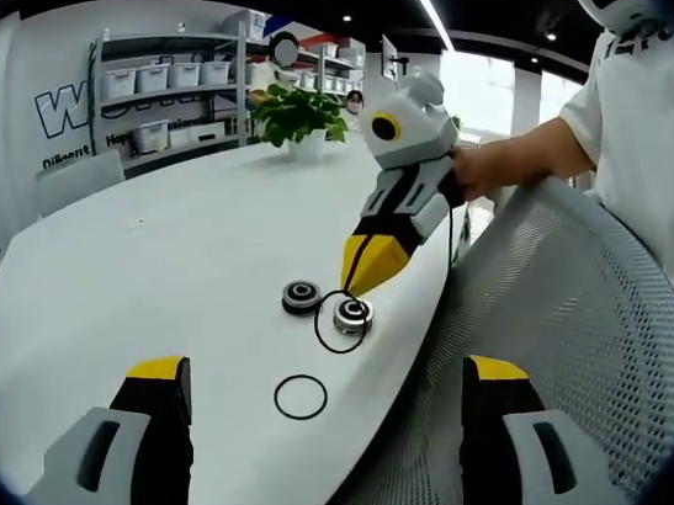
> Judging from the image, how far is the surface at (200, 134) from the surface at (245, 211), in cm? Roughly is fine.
229 centimeters
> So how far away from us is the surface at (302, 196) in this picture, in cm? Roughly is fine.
60 centimeters
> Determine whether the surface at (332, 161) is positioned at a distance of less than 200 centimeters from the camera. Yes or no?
Yes
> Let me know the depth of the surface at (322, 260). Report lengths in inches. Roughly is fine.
15 inches
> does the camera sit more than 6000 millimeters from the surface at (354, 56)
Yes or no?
No
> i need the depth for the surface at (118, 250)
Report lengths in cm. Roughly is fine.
36 centimeters
